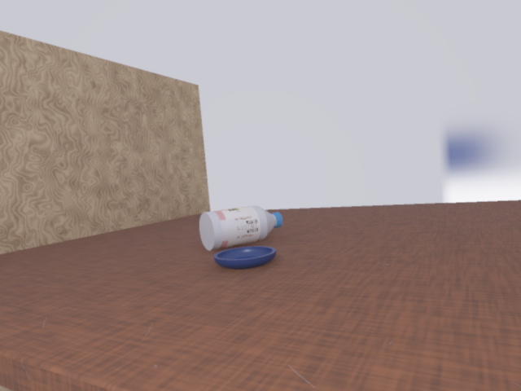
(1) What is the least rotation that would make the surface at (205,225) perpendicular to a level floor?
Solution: Around 0 degrees.
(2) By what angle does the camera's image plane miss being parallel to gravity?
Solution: Around 3 degrees.
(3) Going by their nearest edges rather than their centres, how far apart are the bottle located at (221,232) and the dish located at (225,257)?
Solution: Around 7.4 centimeters.
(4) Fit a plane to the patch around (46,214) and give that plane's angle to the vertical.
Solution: Around 0 degrees.
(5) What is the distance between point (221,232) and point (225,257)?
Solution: Around 9.3 centimeters.
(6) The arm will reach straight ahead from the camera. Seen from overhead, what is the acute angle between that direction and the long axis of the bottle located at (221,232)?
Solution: Around 59 degrees.
